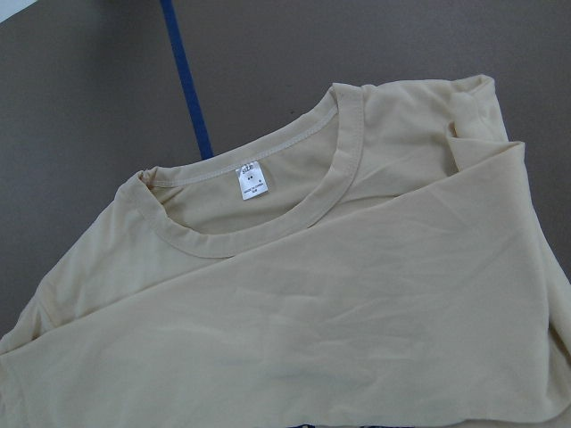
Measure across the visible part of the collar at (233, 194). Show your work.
Physical size ≈ 17.4 cm
Opposite edges: (155, 230), (362, 136)
Size in the image = √((362 - 155)² + (230 - 136)²) = 227 px
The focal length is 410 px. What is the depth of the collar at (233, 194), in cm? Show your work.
Depth = focal length · physical size / size in the image = 410 · 17.4 / 227 = 31.4 cm
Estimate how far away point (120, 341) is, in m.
0.320
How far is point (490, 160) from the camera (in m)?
0.237
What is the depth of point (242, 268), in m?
0.300
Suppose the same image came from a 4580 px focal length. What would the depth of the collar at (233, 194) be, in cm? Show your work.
Depth = focal length · physical size / size in the image = 4580 · 17.4 / 227 = 351.1 cm
